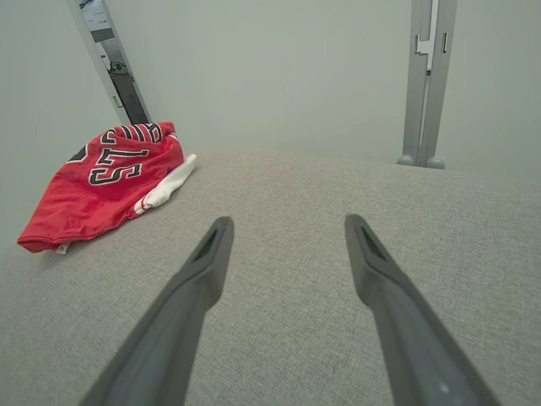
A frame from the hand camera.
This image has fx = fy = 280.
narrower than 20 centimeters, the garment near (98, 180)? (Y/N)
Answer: Y.
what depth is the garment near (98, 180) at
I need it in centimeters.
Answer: The depth is 37.0 centimeters.
